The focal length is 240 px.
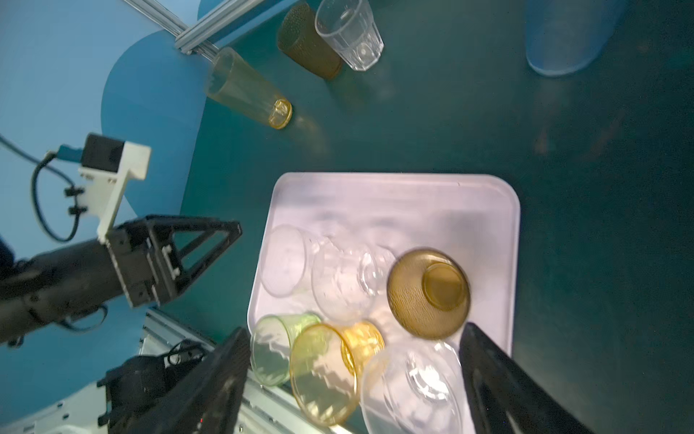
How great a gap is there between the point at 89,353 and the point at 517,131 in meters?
0.949

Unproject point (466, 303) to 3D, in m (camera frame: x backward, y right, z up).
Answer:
(-0.199, 0.096, -0.080)

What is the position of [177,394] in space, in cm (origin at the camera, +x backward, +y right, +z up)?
(-6.3, -4.4, -4.7)

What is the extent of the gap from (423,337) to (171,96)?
2.705ft

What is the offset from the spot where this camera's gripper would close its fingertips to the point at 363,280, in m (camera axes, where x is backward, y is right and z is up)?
(-0.240, 0.020, -0.054)

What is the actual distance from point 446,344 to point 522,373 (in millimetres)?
228

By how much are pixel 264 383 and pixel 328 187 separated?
25.9cm

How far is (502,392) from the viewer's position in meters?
0.070

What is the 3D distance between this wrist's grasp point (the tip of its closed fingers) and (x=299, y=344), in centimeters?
20.5

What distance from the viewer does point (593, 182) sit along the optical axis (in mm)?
232

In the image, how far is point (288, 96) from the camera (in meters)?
0.508

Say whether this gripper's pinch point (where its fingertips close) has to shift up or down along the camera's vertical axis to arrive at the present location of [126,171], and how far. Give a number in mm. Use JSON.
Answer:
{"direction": "up", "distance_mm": 74}

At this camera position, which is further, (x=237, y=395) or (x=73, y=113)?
(x=73, y=113)

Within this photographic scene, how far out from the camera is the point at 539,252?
0.243 m

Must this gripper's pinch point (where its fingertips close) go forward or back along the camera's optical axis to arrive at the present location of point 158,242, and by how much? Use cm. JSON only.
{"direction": "forward", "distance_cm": 11.5}

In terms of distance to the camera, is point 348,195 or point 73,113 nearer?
point 348,195

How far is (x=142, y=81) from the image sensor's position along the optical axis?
0.630m

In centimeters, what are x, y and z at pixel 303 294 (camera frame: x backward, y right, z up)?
(-38.4, -7.3, -14.1)

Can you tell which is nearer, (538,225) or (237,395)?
(237,395)

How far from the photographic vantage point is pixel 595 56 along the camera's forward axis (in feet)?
0.821

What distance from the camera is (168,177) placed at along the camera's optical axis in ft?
2.191

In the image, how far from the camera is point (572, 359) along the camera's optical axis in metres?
0.216

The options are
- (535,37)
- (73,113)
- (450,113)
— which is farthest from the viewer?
(73,113)

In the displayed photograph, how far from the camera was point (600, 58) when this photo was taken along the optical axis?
0.248 meters

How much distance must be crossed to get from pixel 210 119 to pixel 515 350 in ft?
2.582

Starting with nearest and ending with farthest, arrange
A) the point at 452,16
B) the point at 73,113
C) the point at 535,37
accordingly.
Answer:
the point at 535,37
the point at 452,16
the point at 73,113

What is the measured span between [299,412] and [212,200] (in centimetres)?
45.4
